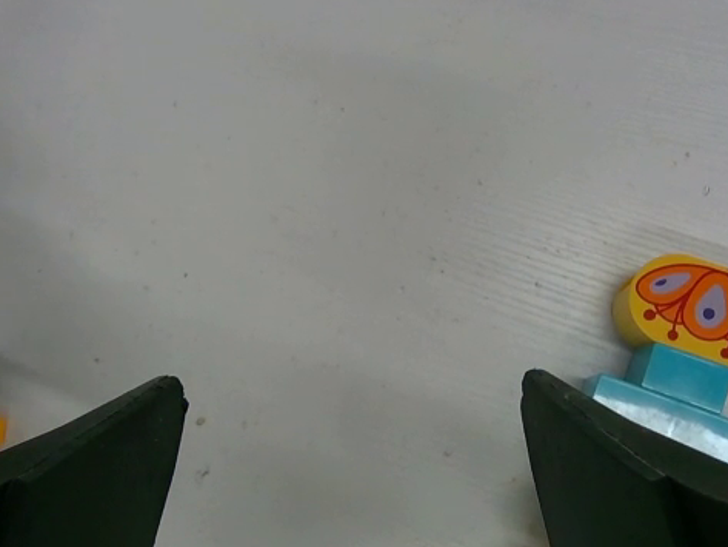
Tell me the distance between the camera and pixel column 165, row 91. (in mm) A rough figure will do. Write numbers in words.

three hundred forty-five millimetres

Is distance camera to pixel column 162, row 197 smaller than 200 millimetres? Answer yes or no.

no

What's the distance from my viewpoint to pixel column 411, row 39 (mm)? A rough figure will do. Write numbers in words.

three hundred seventeen millimetres

does pixel column 171, row 339 sit further than 420 millimetres away from the lens
Answer yes or no.

no

